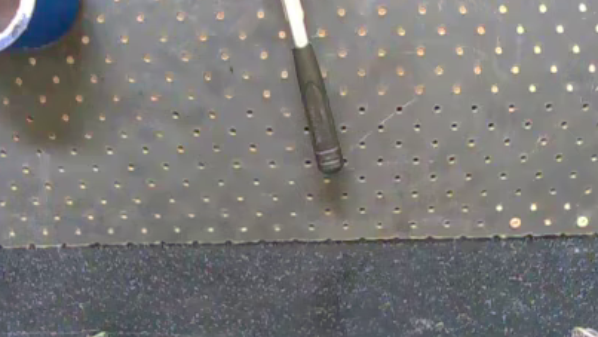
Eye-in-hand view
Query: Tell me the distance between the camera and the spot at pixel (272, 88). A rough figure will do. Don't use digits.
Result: three hundred thirty-five millimetres
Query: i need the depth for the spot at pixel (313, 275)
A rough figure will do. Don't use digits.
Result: three hundred forty-six millimetres
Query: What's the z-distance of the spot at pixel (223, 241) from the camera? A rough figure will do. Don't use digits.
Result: three hundred eighty-seven millimetres
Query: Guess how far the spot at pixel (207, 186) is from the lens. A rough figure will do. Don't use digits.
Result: three hundred sixty-nine millimetres
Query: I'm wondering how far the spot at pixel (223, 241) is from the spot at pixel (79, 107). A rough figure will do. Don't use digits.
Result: one hundred forty millimetres
